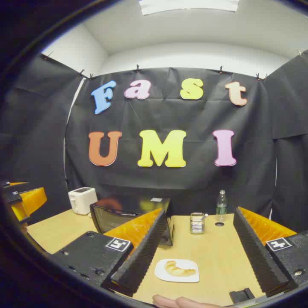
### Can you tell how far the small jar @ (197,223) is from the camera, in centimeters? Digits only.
57.5

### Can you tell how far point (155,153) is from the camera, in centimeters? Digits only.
101.6

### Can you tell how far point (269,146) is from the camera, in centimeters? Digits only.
80.6

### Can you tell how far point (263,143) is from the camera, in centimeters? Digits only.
82.9

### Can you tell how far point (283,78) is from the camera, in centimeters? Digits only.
57.8

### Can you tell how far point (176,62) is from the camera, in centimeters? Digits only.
117.8

